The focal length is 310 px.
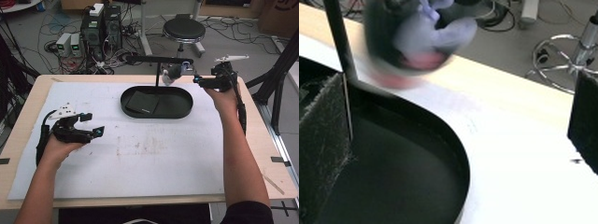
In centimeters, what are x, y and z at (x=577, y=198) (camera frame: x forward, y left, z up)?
(28.7, -11.6, -7.9)

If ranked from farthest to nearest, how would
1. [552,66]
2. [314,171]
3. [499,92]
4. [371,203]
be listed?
1. [552,66]
2. [499,92]
3. [371,203]
4. [314,171]

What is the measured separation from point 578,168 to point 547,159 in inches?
1.20

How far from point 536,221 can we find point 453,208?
7.2cm

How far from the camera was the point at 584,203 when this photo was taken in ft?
0.94

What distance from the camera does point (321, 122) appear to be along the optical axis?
86mm

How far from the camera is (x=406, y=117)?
0.31m

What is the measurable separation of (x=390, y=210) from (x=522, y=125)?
16.2 cm

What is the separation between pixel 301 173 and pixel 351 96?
0.25 metres

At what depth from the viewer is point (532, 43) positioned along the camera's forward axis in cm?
143.3

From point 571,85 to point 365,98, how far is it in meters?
1.10

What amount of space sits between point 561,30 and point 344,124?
5.136 feet

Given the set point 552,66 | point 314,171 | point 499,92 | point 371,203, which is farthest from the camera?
point 552,66

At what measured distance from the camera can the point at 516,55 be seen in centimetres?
137.6

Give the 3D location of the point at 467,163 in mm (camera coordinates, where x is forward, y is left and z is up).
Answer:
(267, -16, -43)

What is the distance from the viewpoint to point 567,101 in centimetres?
37.1

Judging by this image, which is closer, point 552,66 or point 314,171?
point 314,171

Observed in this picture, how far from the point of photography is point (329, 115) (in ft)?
0.30

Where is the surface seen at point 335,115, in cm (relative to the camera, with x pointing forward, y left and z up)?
(9.8, 3.6, -0.1)

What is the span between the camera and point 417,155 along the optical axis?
0.974ft

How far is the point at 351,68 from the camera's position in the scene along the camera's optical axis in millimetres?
281

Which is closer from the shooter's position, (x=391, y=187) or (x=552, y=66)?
(x=391, y=187)

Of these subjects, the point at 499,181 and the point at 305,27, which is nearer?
the point at 499,181
